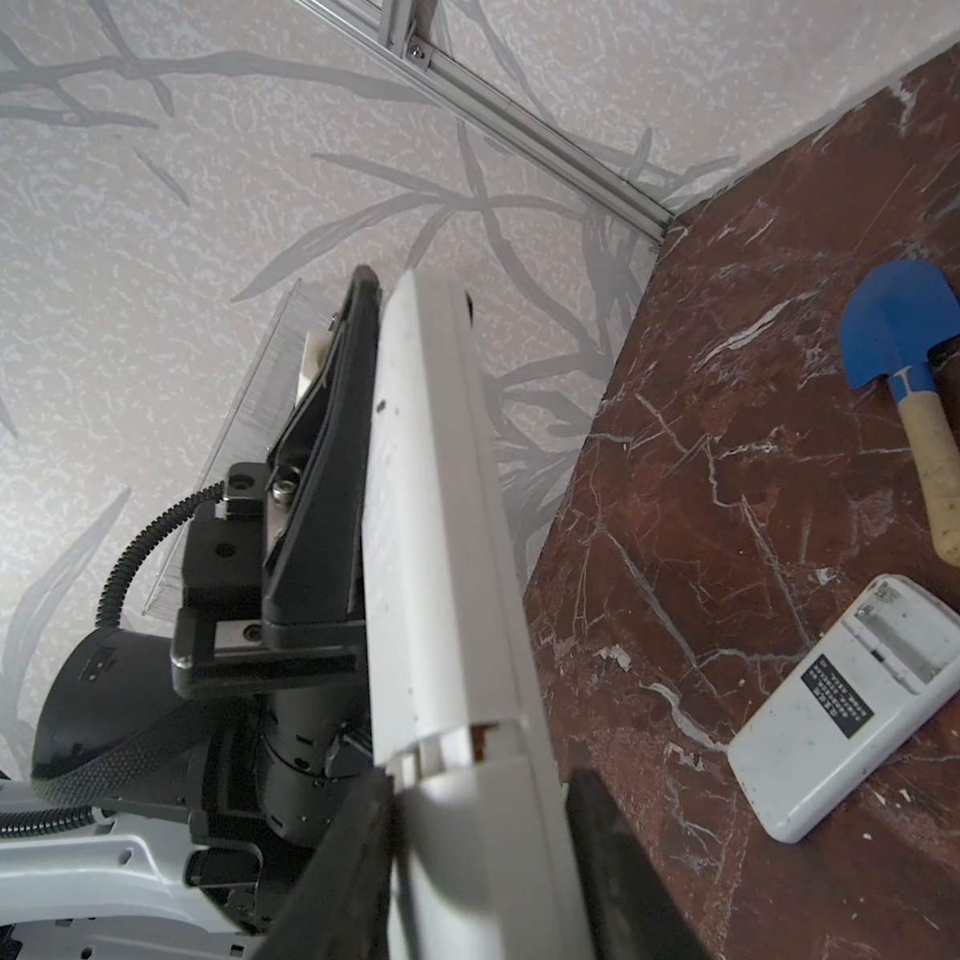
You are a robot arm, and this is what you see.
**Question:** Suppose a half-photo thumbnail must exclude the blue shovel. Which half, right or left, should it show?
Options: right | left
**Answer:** left

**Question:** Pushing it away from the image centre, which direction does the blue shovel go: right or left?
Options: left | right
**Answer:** right

